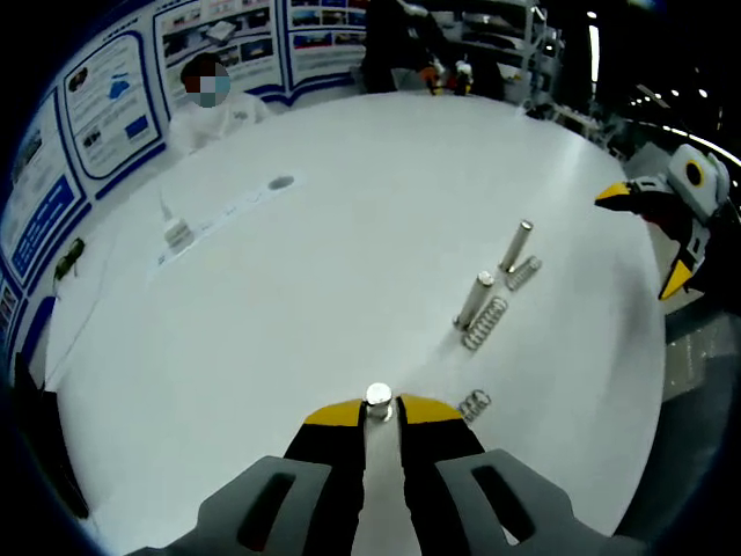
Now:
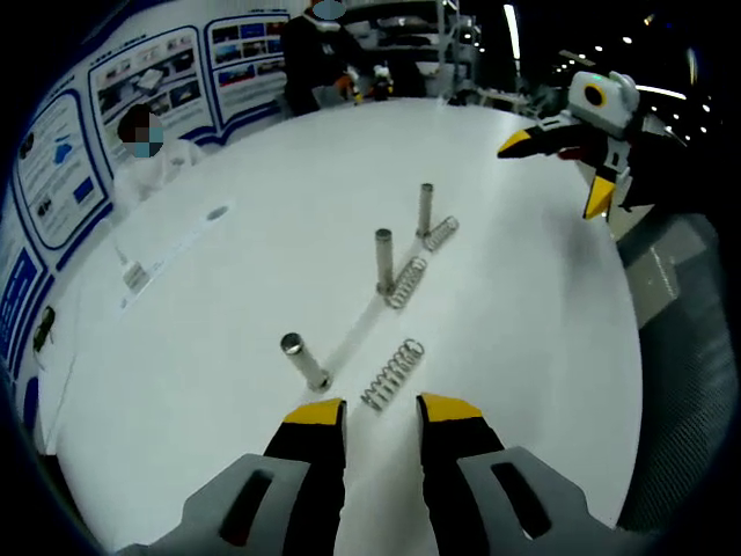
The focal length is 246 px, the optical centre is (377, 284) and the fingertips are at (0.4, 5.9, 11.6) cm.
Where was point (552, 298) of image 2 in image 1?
[604, 366]
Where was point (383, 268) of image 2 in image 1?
[471, 306]
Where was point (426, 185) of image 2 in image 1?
[526, 223]
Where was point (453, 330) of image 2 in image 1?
[518, 385]
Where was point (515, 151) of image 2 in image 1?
[611, 202]
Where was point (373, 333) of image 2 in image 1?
[443, 372]
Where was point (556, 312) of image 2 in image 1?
[603, 381]
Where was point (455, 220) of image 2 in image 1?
[538, 261]
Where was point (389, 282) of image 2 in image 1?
[469, 319]
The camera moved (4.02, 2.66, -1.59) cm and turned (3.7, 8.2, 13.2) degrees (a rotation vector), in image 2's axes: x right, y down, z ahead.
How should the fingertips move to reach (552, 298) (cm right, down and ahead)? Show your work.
In image 1: (604, 366)
Lens distortion: too large to triangulate
Depth ≈ 18.7 cm
Right of the camera ≈ 16.4 cm
Down from the camera ≈ 1.3 cm
From the fingertips = (right, down, depth) - fingertips = (16.4, 1.3, 18.7) - (0.4, 5.9, 11.6) = (16.0, -4.6, 7.1) cm
If I closed now, would that point be between the fingertips? no
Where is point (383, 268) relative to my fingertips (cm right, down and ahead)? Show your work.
In image 1: (471, 306)
Lens distortion: too large to triangulate
Depth ≈ 18.2 cm
Right of the camera = (x - centre x) × depth / focal length = (383 - 377) × 18.2 / 246 = 0.4 cm
Down from the camera = (y - centre y) × depth / focal length = (268 - 284) × 18.2 / 246 = -1.2 cm
From the fingertips = (right, down, depth) - fingertips = (0.4, -1.2, 18.2) - (0.4, 5.9, 11.6) = (0.0, -7.1, 6.6) cm
If I closed now, would that point be between the fingertips? no
